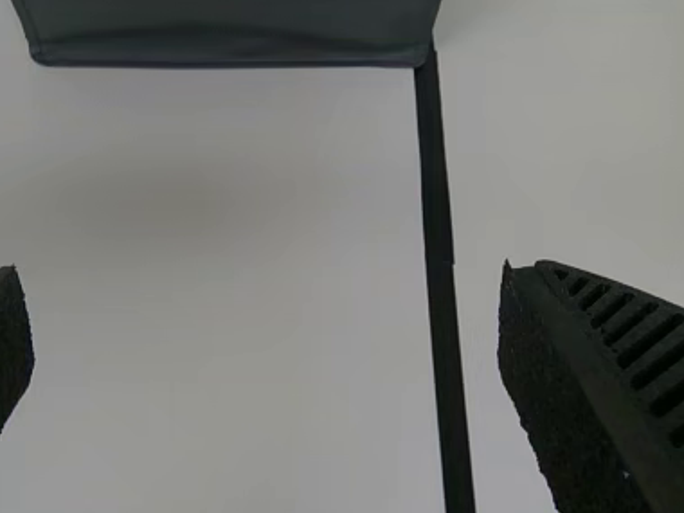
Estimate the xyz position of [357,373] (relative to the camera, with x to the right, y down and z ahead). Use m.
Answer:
(0.009, 0.072, 0.440)

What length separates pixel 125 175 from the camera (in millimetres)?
481

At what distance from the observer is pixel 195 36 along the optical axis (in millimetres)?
498

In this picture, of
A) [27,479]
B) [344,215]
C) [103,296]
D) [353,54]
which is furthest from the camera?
[353,54]

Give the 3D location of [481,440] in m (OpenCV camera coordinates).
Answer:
(0.083, 0.110, 0.430)

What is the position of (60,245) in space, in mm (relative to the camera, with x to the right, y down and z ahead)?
(-185, -7, 457)

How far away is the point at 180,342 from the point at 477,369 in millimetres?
186

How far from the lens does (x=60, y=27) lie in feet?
1.599

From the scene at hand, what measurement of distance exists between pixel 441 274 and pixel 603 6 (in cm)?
28.4

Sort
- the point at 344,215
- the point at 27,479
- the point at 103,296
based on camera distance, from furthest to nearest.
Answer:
the point at 344,215, the point at 103,296, the point at 27,479

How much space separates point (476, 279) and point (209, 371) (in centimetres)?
18.2

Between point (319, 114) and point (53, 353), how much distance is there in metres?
0.245

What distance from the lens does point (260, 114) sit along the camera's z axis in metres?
0.510

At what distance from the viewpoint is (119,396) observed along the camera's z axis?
42.1 cm

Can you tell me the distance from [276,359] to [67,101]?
0.801 ft

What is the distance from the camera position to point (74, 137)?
490mm

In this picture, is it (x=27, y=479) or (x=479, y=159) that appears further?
(x=479, y=159)

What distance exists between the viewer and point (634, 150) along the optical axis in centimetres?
52.4

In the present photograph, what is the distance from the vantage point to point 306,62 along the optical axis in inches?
20.65

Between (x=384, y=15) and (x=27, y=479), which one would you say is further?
(x=384, y=15)

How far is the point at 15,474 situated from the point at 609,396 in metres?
0.399

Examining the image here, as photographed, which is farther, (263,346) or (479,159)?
(479,159)

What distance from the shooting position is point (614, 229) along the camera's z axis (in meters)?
0.496
